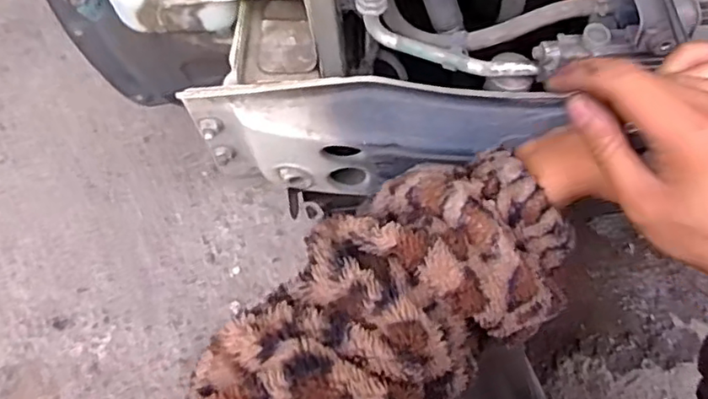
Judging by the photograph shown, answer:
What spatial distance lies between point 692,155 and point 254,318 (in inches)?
9.23

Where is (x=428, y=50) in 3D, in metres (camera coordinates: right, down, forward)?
(0.059, -0.118, 0.478)

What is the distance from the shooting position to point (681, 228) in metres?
0.271

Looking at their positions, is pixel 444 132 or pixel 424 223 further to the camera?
pixel 444 132

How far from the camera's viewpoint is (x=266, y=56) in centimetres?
52.7

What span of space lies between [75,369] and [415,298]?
782 mm

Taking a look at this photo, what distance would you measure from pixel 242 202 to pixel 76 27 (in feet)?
1.239

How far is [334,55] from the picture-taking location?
52.1cm

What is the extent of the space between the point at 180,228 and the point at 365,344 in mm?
782

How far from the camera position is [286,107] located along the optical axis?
499mm

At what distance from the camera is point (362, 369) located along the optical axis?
33.2 centimetres

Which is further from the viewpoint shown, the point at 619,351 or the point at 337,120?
the point at 619,351

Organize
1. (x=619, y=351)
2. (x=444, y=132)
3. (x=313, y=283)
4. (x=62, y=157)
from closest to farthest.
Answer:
(x=313, y=283)
(x=444, y=132)
(x=619, y=351)
(x=62, y=157)

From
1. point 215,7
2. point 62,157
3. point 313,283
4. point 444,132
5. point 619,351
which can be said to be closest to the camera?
point 313,283

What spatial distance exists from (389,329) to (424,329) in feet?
0.062

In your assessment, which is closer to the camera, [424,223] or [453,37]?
[424,223]

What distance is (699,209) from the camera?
26.2 cm

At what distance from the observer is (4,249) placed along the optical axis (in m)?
1.099

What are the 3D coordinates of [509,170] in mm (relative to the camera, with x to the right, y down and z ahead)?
(93, -17, 357)

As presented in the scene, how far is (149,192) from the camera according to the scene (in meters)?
1.103

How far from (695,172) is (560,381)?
0.697m

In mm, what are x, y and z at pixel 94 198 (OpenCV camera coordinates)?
(-408, -9, 1114)

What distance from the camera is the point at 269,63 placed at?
0.523 meters
